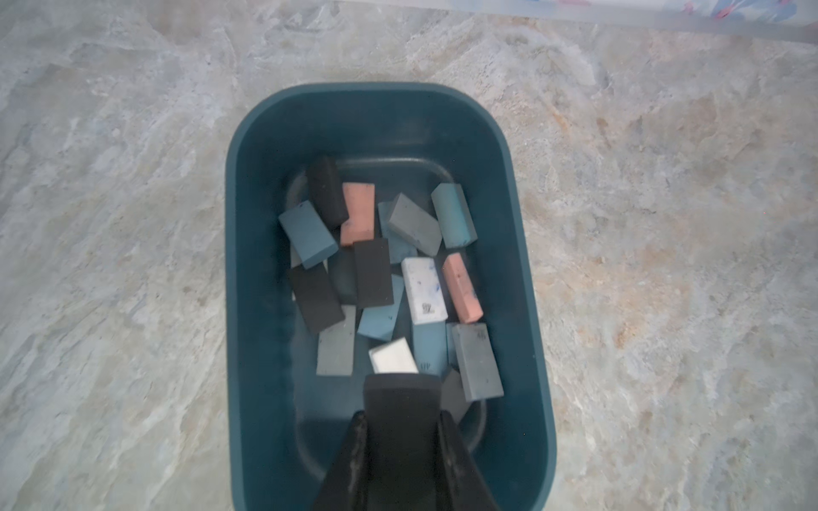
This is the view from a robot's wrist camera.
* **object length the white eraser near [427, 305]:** 0.044m
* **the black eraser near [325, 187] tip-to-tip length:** 0.050m
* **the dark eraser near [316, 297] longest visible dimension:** 0.040m
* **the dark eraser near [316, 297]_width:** 0.025m
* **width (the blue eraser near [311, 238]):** 0.024m
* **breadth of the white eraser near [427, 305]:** 0.026m
